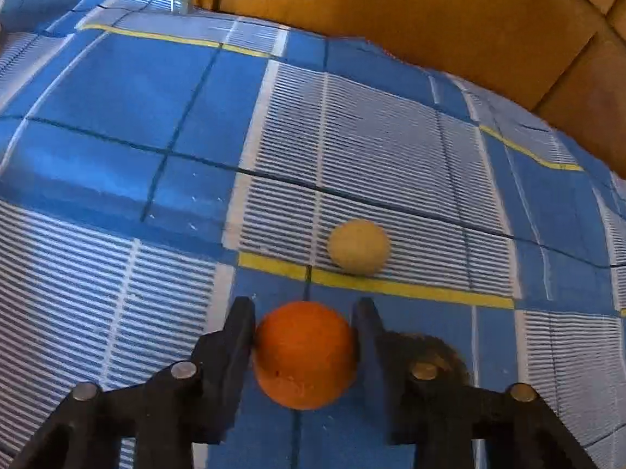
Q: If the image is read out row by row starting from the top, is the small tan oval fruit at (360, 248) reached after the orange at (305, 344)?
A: no
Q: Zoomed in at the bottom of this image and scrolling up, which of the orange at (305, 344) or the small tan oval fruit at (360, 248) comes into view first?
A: the orange
